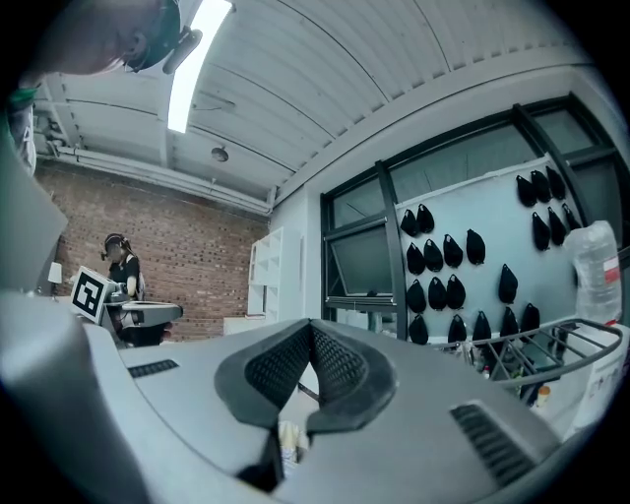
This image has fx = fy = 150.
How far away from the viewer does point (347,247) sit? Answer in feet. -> 6.1 feet, roughly.
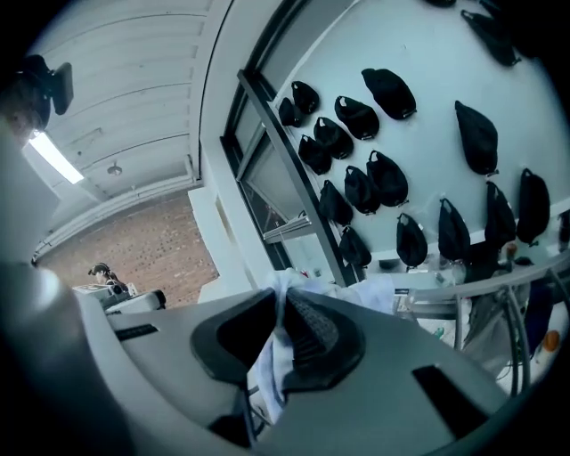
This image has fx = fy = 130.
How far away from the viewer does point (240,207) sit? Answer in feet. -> 5.2 feet, roughly.
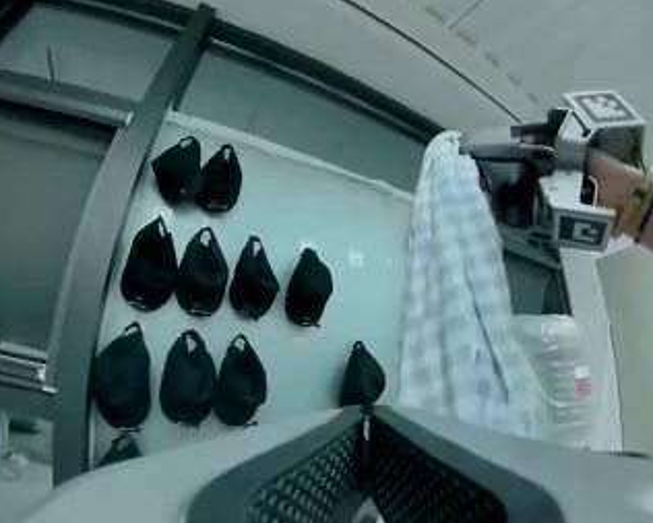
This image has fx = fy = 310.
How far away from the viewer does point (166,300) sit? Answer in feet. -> 2.9 feet, roughly.
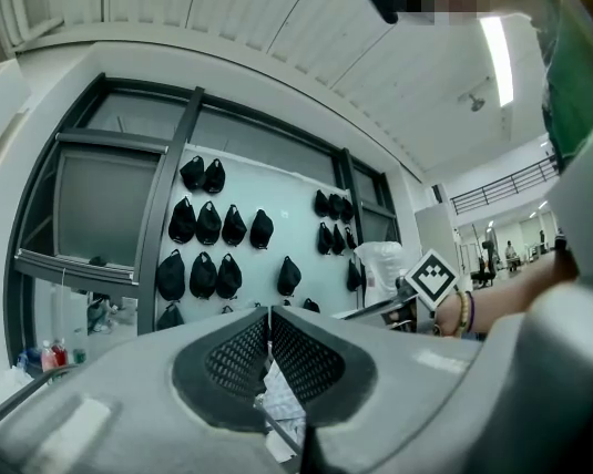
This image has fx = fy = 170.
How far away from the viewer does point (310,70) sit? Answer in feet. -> 3.8 feet, roughly.
